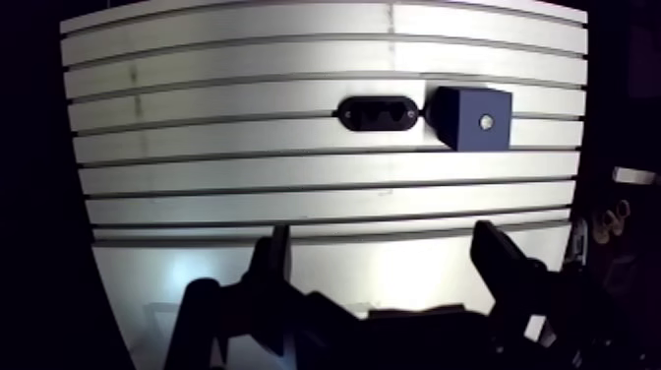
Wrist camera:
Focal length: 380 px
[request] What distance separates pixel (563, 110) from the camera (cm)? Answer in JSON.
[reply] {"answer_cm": 48.2}
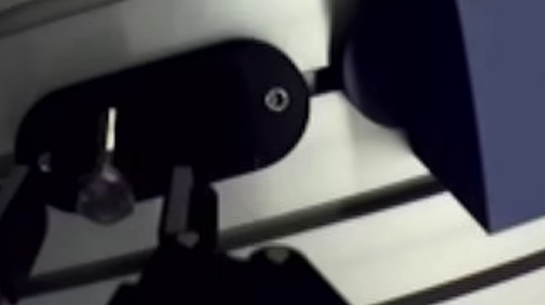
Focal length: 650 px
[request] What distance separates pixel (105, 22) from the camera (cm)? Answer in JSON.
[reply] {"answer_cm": 21.2}
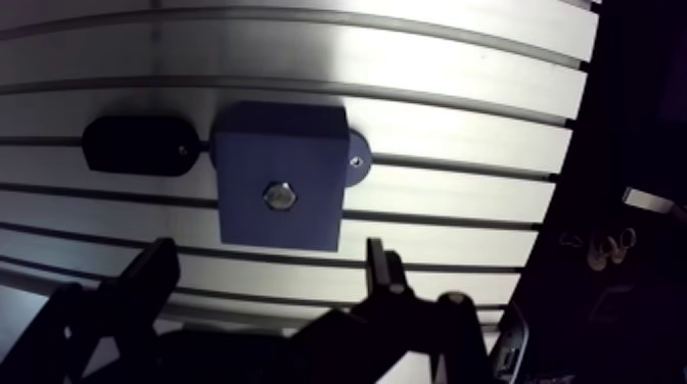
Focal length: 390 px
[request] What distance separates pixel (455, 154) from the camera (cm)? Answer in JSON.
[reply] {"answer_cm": 28.9}
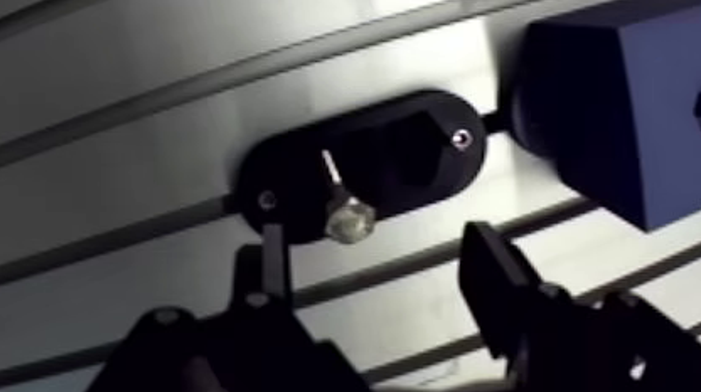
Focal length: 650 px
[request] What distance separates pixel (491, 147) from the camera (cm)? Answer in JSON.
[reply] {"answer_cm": 27.3}
